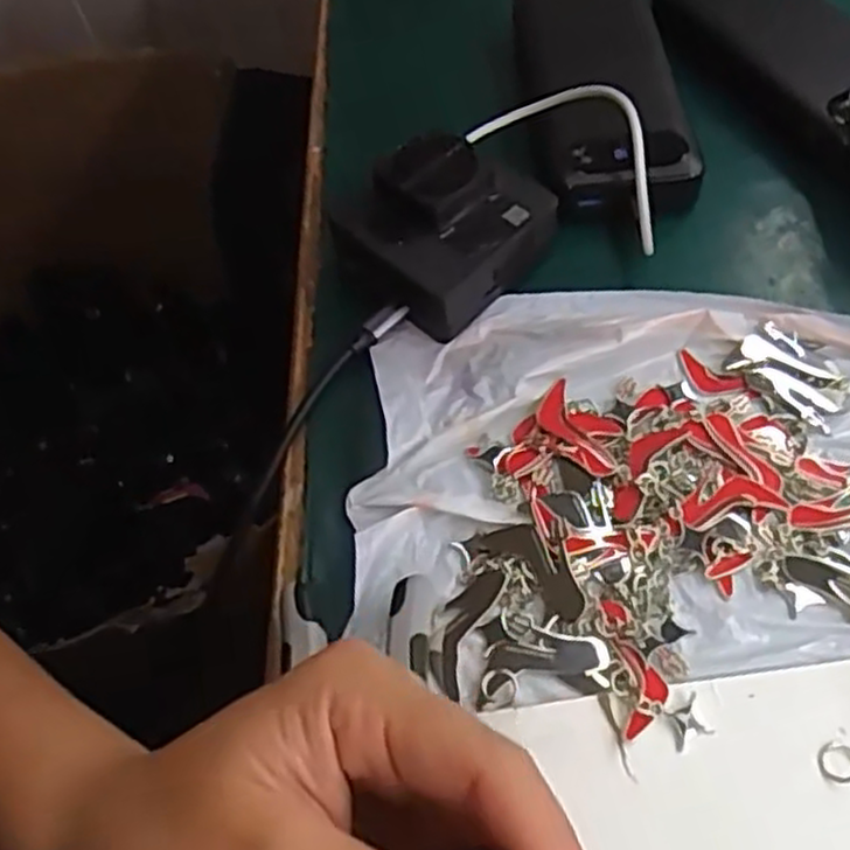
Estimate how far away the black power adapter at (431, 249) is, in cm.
38.0
